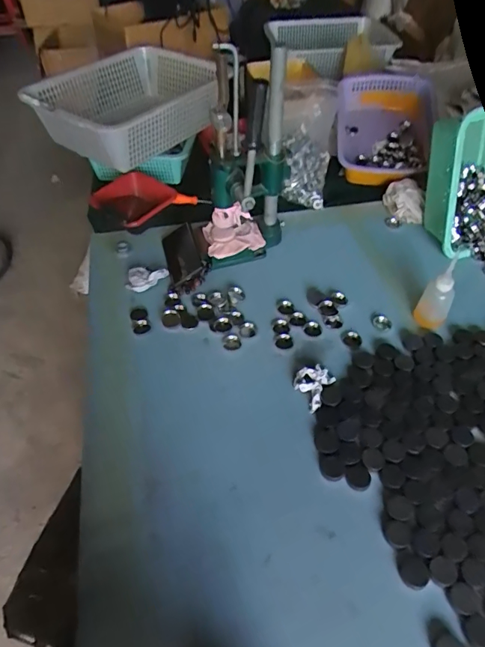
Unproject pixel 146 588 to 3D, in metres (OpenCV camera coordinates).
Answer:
(-0.117, 0.322, 0.564)

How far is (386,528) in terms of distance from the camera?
2.005 ft

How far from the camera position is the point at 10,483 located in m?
1.351

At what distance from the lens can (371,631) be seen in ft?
1.773

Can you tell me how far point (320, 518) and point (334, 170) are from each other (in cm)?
85.8

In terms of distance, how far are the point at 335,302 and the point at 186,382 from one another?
0.326 meters

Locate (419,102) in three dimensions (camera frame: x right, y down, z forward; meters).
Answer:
(0.465, -0.581, 1.218)

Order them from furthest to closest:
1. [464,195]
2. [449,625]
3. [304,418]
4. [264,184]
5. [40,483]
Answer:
[40,483] → [464,195] → [264,184] → [304,418] → [449,625]

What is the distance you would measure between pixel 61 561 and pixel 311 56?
1.530 metres

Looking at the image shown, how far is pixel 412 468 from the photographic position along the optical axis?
66.1 cm

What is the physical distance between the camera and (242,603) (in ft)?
1.829

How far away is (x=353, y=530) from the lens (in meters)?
0.614

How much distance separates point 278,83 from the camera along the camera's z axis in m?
0.766

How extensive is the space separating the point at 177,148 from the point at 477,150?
666mm

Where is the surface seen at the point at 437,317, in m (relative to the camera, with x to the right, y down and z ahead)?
(0.344, -0.011, 0.819)

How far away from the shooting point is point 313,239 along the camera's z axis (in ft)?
3.311

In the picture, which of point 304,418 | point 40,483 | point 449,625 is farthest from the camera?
point 40,483

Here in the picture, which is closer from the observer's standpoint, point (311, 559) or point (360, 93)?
point (311, 559)

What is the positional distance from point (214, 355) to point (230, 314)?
0.094 meters

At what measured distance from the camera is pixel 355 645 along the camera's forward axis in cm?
53.4

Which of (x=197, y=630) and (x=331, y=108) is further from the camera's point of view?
(x=331, y=108)

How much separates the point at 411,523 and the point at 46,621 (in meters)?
0.556
